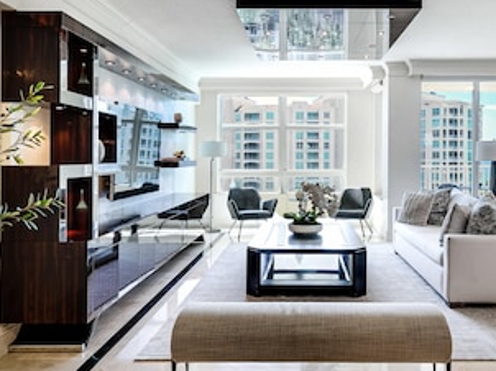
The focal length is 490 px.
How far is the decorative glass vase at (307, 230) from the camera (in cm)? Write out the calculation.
Endpoints: (288, 228), (322, 229)
Physical size: about 34.5 cm
Apparent size = sqrt((322 - 288)^2 + (229 - 228)^2) = 34 px
Distance = focal length * physical size / apparent size = 490 * 34.5 / 34 = 497.2 cm
